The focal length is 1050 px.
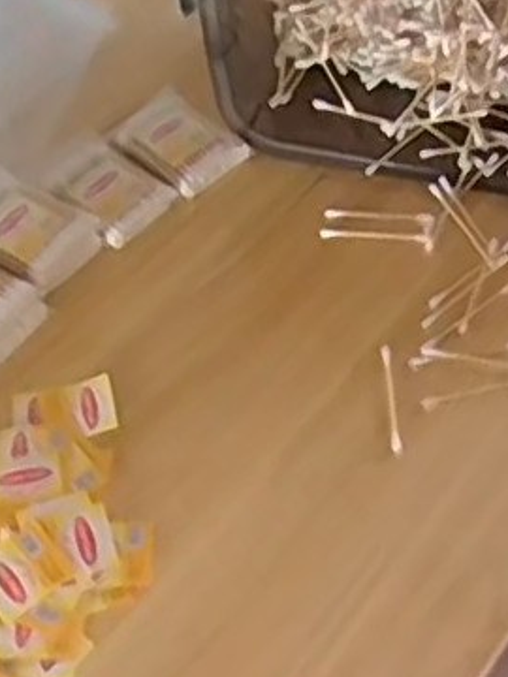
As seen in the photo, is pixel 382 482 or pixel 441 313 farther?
pixel 441 313

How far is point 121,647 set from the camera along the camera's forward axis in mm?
542

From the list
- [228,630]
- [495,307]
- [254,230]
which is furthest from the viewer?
[254,230]

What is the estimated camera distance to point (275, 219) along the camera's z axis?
710mm

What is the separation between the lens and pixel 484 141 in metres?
0.715

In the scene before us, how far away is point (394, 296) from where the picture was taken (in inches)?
26.02

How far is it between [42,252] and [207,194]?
0.406 feet

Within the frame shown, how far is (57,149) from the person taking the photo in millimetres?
760

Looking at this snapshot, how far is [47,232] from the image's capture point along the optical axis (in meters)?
0.666

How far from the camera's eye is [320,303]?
0.672m

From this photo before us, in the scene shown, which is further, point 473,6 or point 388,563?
point 473,6

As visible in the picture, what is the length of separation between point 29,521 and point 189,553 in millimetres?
89

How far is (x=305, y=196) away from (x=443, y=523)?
254mm

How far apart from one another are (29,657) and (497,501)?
0.861ft

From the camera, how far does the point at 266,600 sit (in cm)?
54.8

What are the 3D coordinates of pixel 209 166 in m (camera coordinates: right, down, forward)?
(-0.028, -0.115, 0.724)

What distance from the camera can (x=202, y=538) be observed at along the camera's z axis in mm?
571

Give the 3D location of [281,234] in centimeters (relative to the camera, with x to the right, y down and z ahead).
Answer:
(1.9, -6.9, 70.6)

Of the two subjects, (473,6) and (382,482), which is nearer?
(382,482)

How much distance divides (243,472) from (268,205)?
8.11 inches

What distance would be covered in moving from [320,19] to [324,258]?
0.165 meters

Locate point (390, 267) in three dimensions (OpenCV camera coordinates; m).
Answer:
(0.088, -0.045, 0.676)

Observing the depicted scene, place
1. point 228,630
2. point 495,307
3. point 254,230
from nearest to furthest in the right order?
point 228,630
point 495,307
point 254,230
